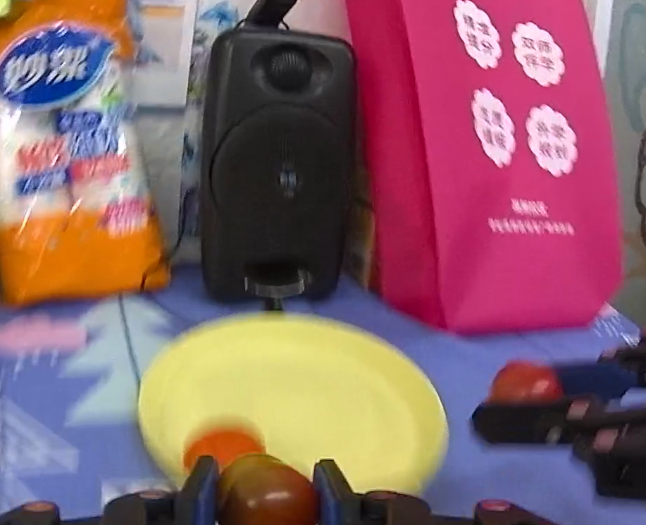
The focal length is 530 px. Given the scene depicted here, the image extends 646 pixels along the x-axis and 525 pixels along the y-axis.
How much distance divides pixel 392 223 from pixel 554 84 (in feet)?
0.86

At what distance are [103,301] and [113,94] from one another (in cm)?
17.6

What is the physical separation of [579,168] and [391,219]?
242mm

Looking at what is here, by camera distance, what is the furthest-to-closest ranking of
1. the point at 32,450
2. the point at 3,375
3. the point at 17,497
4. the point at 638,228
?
the point at 638,228, the point at 3,375, the point at 32,450, the point at 17,497

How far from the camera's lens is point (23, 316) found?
1.198ft

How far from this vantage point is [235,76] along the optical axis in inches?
15.05

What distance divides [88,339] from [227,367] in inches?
4.30

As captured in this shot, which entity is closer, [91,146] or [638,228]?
[91,146]

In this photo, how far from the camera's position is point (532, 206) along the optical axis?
488mm

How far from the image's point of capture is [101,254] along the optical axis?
0.40 metres

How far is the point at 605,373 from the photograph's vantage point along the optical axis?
194mm

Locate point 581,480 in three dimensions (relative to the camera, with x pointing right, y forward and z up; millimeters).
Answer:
(172, 289, -133)

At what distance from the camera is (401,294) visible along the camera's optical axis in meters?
0.45

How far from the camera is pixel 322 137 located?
418mm

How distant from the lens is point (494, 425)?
0.607 feet

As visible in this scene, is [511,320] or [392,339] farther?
[511,320]

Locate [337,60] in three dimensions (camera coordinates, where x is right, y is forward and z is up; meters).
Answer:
(0.015, 0.409, 0.166)

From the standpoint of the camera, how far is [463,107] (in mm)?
436

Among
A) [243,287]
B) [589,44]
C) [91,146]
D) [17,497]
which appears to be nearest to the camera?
[17,497]

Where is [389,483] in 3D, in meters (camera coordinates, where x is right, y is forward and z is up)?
(0.038, 0.263, -0.117)

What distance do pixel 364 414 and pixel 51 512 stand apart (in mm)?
266

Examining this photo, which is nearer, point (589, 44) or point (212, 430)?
point (212, 430)

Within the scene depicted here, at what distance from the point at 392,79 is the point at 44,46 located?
0.930ft
